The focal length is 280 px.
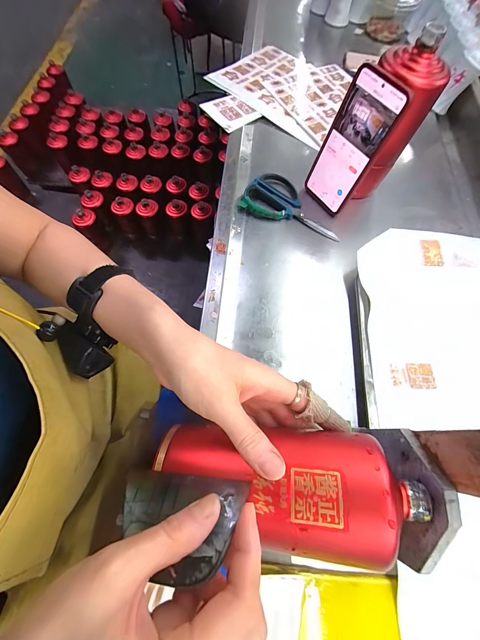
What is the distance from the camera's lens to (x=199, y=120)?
117.6cm

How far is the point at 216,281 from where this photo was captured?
0.386 metres

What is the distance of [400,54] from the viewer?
1.100 feet

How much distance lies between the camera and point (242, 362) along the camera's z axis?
0.674 ft

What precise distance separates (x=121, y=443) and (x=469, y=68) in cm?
91.8

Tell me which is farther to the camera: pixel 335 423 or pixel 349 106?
pixel 349 106

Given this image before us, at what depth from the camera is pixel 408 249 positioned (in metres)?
0.392

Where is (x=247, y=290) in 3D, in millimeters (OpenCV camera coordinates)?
(11, -42, 387)

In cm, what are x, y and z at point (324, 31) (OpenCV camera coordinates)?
(23.8, -81.0, 77.6)

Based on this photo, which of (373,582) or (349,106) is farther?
(349,106)

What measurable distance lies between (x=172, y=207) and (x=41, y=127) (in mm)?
777

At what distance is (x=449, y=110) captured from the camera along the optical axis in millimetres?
611

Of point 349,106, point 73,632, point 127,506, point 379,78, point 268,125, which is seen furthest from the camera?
point 268,125

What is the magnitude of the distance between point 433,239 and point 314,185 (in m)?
0.198

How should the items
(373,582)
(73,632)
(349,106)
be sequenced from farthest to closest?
(349,106) > (373,582) > (73,632)

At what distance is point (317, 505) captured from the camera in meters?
0.175

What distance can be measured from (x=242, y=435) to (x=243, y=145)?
0.500 meters

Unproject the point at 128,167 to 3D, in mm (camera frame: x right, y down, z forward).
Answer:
(-462, -634, 1147)

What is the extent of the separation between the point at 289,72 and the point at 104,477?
2.730 feet

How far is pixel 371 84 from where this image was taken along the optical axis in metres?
0.335

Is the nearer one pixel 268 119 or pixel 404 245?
pixel 404 245

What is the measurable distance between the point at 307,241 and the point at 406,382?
0.789 ft

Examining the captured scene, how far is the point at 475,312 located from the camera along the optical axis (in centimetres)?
38.0
